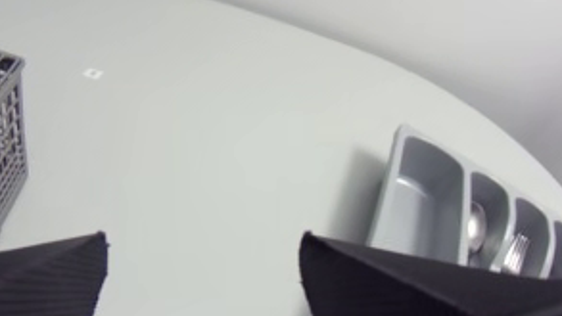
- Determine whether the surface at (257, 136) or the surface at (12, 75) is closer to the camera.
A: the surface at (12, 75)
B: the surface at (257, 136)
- A
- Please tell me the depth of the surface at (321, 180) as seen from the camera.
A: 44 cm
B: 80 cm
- A
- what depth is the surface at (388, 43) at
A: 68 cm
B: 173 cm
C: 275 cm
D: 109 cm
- A
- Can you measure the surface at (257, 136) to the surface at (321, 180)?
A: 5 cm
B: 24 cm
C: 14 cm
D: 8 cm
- D
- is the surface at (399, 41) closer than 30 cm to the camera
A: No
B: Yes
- A
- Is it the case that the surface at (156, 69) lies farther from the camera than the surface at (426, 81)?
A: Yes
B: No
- B
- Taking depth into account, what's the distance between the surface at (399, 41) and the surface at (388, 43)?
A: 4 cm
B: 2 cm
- B
